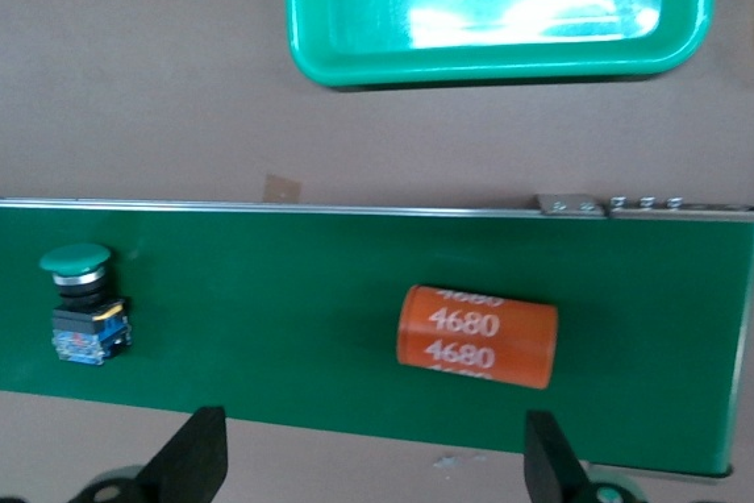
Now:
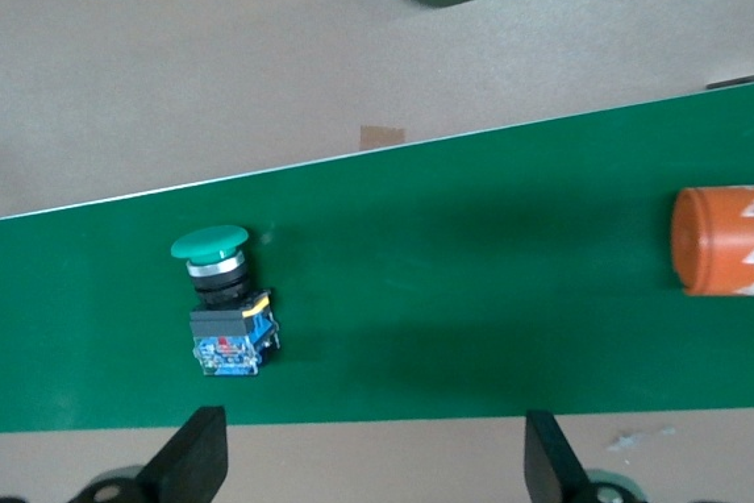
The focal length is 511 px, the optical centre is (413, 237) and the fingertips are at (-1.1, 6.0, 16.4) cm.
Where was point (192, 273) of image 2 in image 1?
[56, 281]
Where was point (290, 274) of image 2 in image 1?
[144, 288]
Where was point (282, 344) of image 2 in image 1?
[133, 341]
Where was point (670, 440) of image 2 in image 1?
[481, 465]
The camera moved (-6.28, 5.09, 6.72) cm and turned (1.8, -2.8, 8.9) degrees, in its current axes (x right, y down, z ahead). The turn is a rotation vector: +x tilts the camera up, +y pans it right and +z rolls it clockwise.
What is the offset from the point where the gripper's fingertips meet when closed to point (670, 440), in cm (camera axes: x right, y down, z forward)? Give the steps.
In image 1: (481, 465)
Lens distortion: small
Corrected for the turn = (481, 465) rotated by (-1.8, 2.8, -8.9) degrees = (544, 471)
Shift in x = 544 - 670 = -126 px
Pixels from centre = 544 - 413 = 131 px
Depth = (focal length · move right - pixels from centre · move ahead) / shift = (511 · (-6.28) - 131 · 6.72) / (-126) = (-3209.08 - 880.32) / (-126) = -4089.4 / (-126) = 32.5 cm
Right of the camera ≈ 16.5 cm
Down from the camera ≈ 13.0 cm
Offset = (right, down, depth) - fingertips = (16.5, 13.0, 32.5) - (-1.1, 6.0, 16.4) = (17.6, 7.0, 16.1) cm
Between the fingers? no
